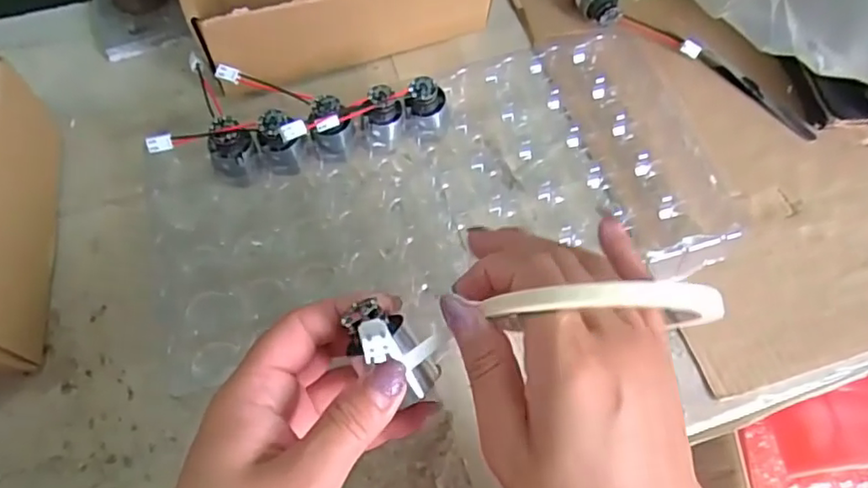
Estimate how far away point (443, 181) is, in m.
0.369
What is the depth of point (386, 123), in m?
0.388
